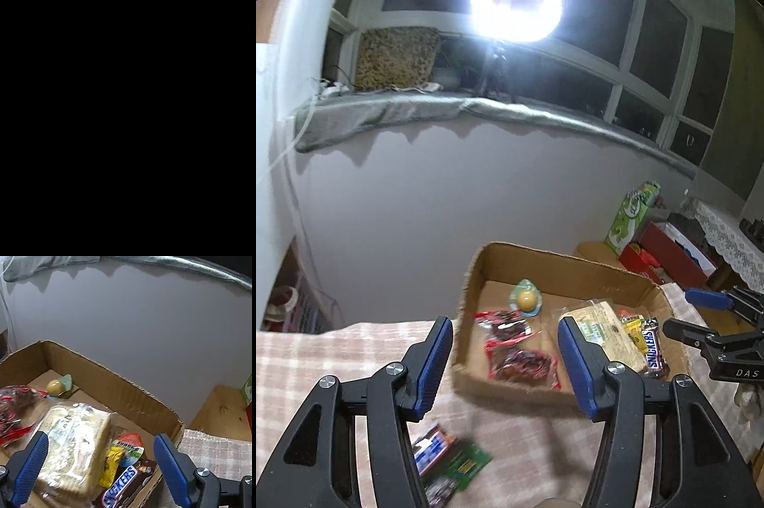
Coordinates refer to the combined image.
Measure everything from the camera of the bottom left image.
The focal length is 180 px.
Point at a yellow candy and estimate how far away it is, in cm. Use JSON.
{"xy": [55, 387], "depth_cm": 26.6}
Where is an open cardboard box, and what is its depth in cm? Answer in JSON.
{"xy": [136, 397], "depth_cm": 22.1}
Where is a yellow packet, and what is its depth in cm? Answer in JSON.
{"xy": [112, 465], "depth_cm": 17.6}
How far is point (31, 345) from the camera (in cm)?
27.7
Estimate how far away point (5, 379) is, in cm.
26.2
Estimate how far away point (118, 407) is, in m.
0.250
